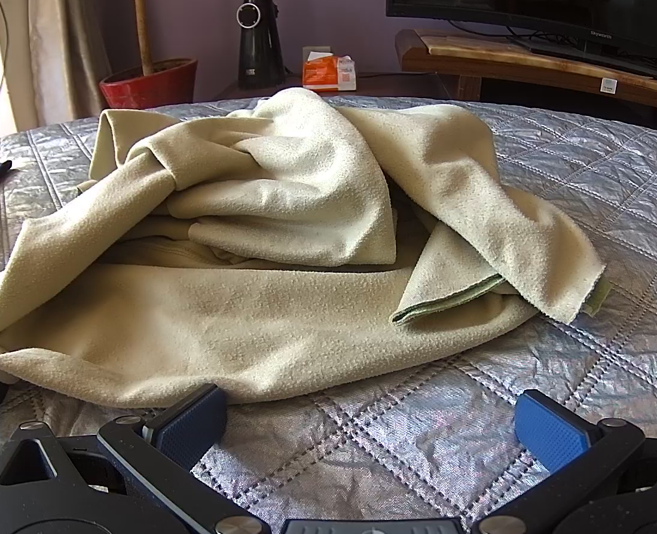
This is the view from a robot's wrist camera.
**which is deeper the crumpled cream fleece garment near (266,251) or the spot at (509,482)**
The crumpled cream fleece garment near (266,251).

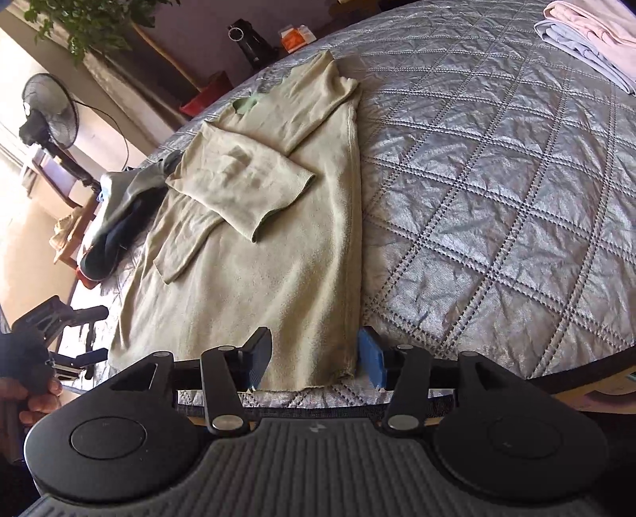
**which is deeper the quilted silver bed near (497,199) or the spot at (451,96)**
The spot at (451,96).

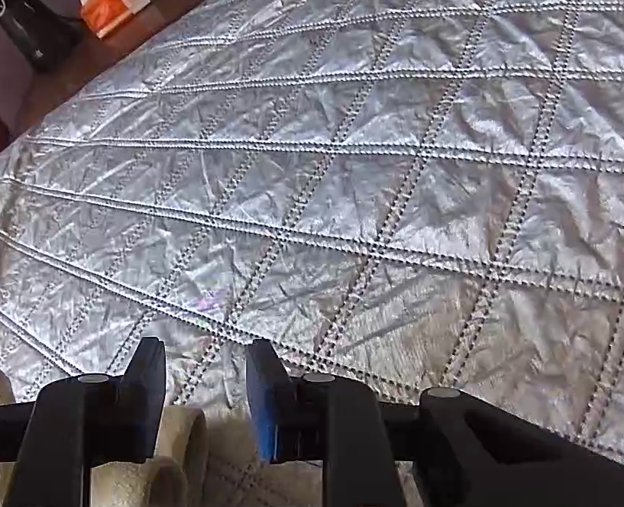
**which is deeper the spot at (251,24) or the spot at (518,221)**
The spot at (251,24).

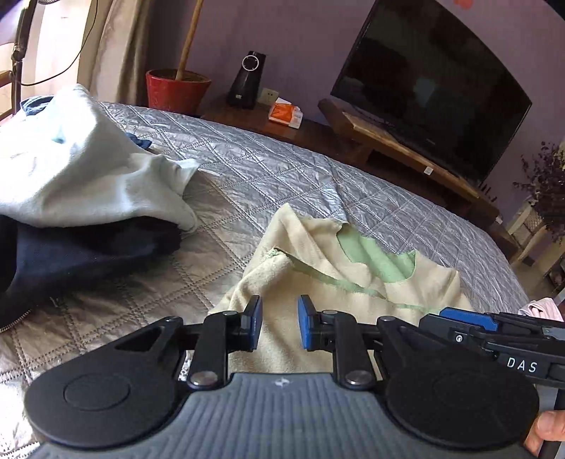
**which is deeper the TV near (441,88) or the spot at (141,398)**
The TV near (441,88).

